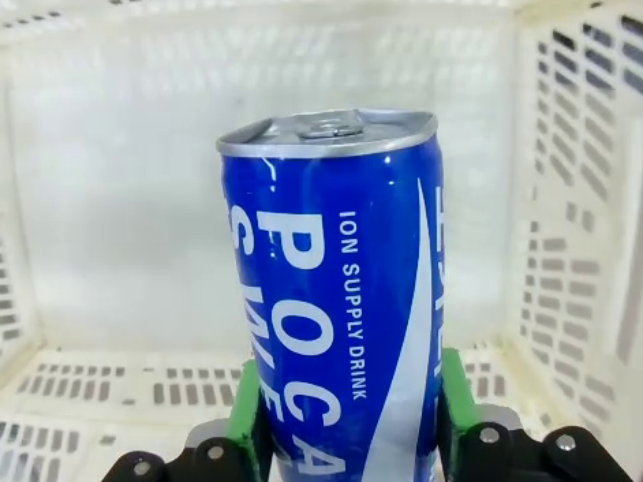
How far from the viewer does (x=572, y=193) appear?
0.769 feet

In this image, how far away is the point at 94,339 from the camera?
351mm

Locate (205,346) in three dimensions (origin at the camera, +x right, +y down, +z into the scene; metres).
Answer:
(-0.085, 0.077, 0.349)

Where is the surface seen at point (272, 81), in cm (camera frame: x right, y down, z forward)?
(-3.1, -9.9, 29.6)

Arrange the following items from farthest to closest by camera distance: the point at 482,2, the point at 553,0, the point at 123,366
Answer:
the point at 123,366 → the point at 482,2 → the point at 553,0

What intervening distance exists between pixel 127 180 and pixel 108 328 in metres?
0.115

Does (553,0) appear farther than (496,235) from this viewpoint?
No

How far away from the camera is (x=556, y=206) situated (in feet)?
0.836

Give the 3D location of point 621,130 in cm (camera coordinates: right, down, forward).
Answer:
(12.9, -4.8, 18.3)

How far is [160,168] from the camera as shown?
31.3cm

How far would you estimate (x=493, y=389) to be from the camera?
0.290m

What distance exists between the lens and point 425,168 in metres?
0.097

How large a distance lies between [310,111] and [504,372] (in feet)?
0.694

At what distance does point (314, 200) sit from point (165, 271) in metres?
0.265

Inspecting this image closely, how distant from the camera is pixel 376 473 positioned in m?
0.116

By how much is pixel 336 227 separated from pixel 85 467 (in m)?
0.225

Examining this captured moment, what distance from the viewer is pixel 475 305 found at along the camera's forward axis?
33.5cm

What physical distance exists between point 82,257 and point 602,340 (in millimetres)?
334

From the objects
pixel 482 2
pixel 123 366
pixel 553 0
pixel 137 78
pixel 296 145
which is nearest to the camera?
pixel 296 145

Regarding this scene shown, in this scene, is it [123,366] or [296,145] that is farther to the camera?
[123,366]

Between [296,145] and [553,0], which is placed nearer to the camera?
[296,145]

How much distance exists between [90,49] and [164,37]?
5.4 cm

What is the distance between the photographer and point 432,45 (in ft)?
0.944
